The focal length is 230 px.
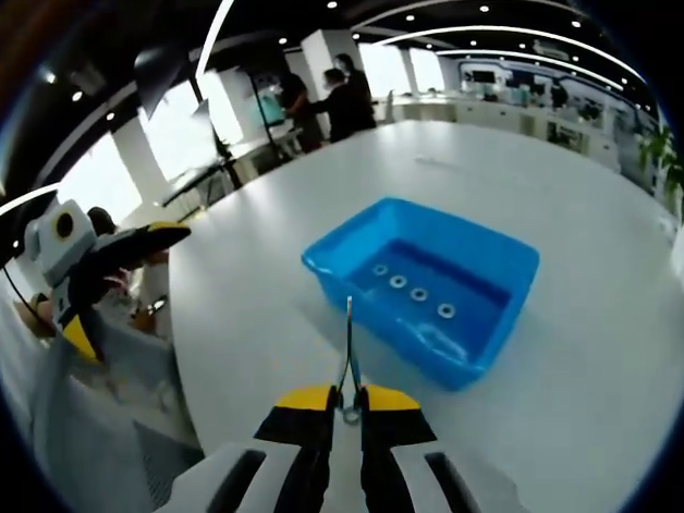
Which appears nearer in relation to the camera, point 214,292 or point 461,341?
point 461,341

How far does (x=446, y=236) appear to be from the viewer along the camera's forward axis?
0.206 m

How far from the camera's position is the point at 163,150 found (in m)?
2.620

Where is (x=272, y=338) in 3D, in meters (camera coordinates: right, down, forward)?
(-0.067, 0.078, 0.206)

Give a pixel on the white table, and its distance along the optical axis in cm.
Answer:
(246, 288), 27.7 cm

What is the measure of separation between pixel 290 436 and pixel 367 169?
515 mm

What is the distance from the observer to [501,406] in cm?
10.5

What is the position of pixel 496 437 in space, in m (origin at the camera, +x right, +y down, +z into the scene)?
(0.102, 0.117, 0.090)

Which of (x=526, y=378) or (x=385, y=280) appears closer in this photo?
(x=526, y=378)

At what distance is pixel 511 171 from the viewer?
36.2cm

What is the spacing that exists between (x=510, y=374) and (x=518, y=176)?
399 millimetres

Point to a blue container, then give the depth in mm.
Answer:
(473, 319), 165 mm

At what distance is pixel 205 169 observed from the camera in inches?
25.59

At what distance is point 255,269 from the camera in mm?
303

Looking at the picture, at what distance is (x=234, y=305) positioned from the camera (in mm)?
257

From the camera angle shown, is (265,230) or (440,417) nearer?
(440,417)

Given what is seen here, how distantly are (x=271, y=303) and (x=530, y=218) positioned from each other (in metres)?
0.361

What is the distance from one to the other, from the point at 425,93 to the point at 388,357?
17.648 feet

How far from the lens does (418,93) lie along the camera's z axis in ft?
13.094
